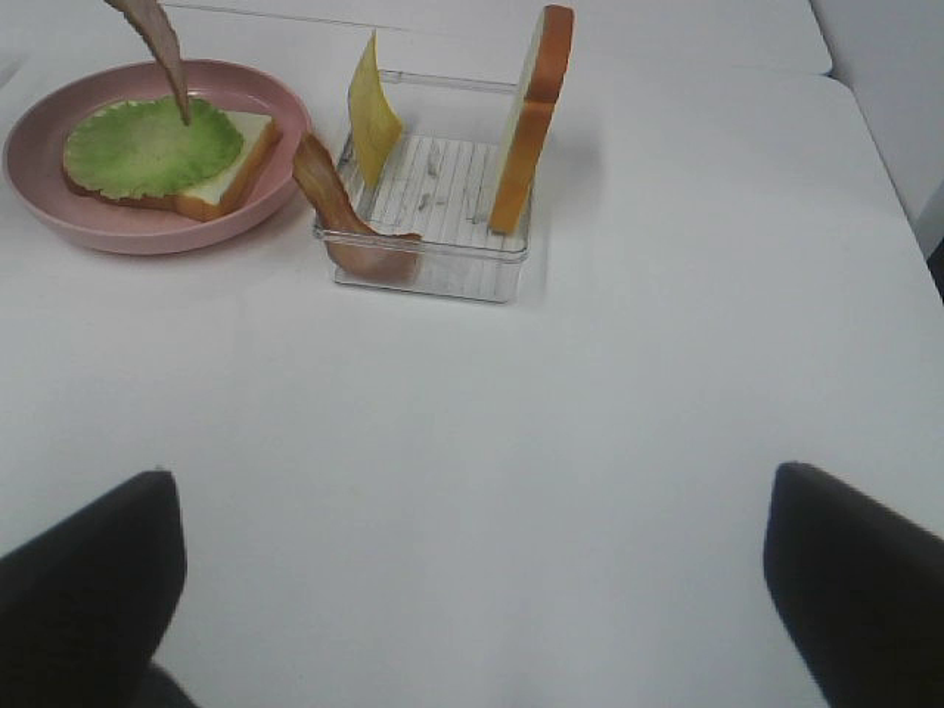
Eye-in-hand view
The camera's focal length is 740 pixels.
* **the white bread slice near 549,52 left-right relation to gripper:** right
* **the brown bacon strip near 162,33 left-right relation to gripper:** left
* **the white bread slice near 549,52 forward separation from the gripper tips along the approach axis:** 34.6 centimeters
